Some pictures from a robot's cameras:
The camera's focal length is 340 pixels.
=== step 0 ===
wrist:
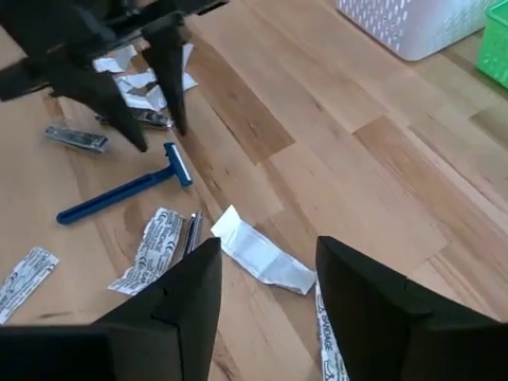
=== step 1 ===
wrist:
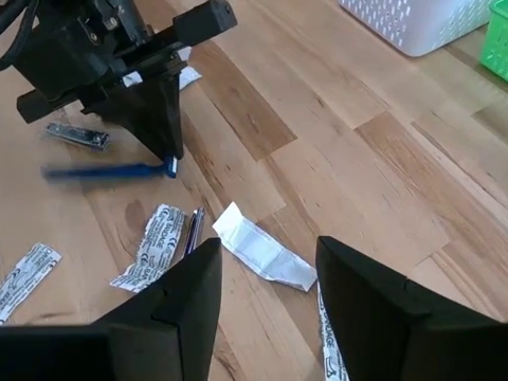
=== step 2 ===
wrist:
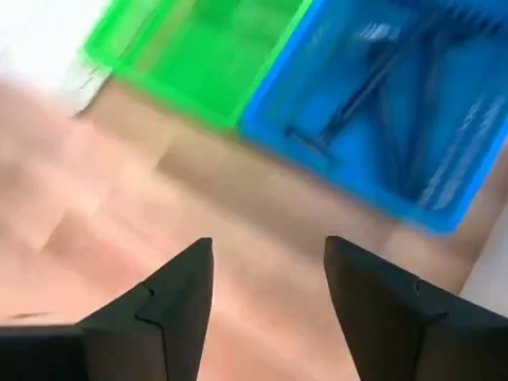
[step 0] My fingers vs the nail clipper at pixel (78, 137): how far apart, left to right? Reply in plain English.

For the nail clipper at pixel (78, 137): 16.5 centimeters left.

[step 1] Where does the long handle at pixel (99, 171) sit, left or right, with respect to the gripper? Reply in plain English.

Left, judging by the image.

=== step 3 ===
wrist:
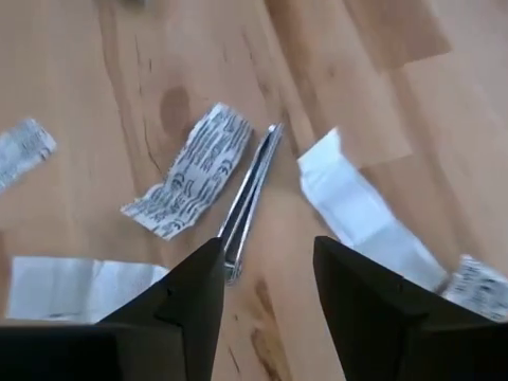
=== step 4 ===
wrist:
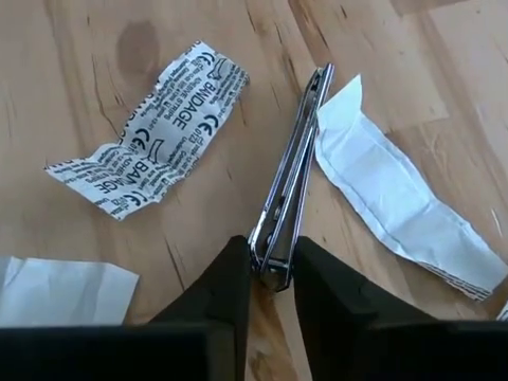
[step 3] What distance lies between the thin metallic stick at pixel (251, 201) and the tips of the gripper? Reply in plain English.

roughly 5.6 centimeters

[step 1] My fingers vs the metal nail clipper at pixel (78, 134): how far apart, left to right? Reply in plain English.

Roughly 16.5 centimeters left for the metal nail clipper at pixel (78, 134).

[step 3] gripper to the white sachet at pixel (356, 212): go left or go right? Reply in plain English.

Right.

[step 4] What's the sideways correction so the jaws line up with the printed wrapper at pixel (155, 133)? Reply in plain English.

Looks like 4.0 centimeters left.

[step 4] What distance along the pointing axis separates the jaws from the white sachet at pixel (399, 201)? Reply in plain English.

1.3 centimeters or so.

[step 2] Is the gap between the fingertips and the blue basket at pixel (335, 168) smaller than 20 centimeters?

yep

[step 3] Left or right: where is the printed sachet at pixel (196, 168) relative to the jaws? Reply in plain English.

left

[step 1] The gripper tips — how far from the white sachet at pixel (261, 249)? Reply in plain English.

14.6 centimeters from the fingertips.

